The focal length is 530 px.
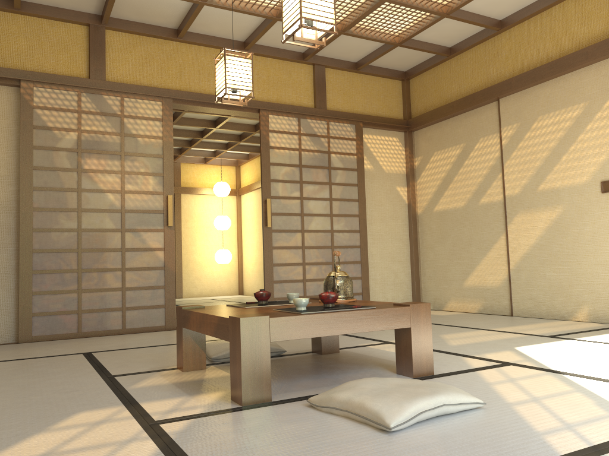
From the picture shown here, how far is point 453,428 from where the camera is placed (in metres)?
1.72

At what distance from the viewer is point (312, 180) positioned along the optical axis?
232 inches

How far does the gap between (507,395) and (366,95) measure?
490cm

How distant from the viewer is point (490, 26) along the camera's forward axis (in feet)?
17.3

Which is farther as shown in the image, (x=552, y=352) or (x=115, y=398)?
(x=552, y=352)

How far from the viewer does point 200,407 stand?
82.8 inches

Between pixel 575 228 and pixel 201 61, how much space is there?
157 inches

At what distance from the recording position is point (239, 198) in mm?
11822

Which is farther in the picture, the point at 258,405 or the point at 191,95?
the point at 191,95

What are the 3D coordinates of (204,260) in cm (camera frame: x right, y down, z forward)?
(-217, 70, 1141)

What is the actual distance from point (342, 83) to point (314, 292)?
2.52 m

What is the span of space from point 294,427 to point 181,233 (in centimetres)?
974

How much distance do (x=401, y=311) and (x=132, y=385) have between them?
1353mm

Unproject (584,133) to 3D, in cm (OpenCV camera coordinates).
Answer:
(246, -83, 463)

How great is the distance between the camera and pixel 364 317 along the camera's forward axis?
94.7 inches

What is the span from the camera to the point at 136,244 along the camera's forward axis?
194 inches

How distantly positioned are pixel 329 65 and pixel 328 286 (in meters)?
3.85

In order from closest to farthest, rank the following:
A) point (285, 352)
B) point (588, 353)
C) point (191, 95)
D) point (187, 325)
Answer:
point (187, 325) < point (588, 353) < point (285, 352) < point (191, 95)

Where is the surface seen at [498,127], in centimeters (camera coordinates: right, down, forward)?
(202, -105, 551)

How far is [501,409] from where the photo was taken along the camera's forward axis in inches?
75.7

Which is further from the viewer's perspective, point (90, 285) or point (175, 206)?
point (175, 206)

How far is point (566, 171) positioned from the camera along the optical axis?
478cm

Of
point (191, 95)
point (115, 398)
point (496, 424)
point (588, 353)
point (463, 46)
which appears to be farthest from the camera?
point (463, 46)
